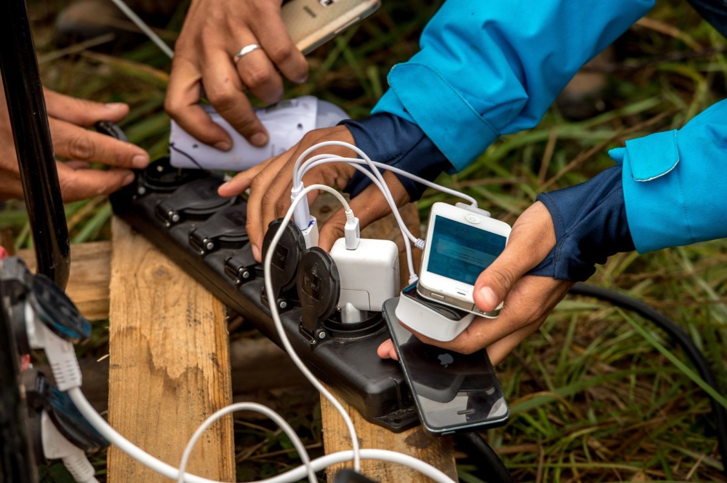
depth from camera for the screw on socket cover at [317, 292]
Maybe 33.1 in.
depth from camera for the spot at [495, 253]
Maybe 33.5 in.
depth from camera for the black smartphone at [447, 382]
Maybe 32.4 in.
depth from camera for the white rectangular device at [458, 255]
Maybe 32.8 in.
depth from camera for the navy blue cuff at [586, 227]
Maybe 34.5 in.
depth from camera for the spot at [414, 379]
Maybe 32.3 in.
